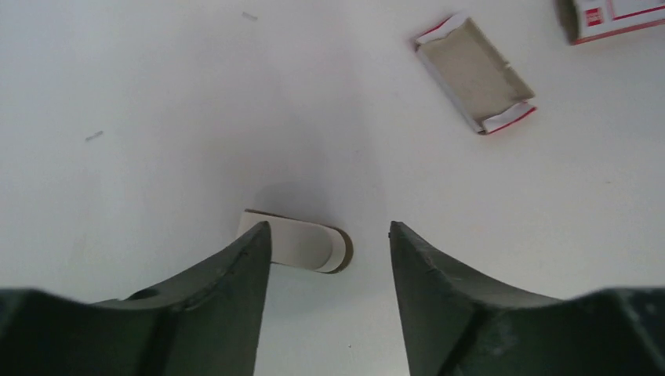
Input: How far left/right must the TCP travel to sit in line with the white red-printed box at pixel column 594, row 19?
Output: 15.9 cm right.
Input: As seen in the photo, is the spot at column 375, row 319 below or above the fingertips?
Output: Below.
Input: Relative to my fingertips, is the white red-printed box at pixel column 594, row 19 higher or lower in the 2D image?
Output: Higher.
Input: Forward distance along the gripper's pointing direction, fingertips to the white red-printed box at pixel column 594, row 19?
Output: 12.5 cm.
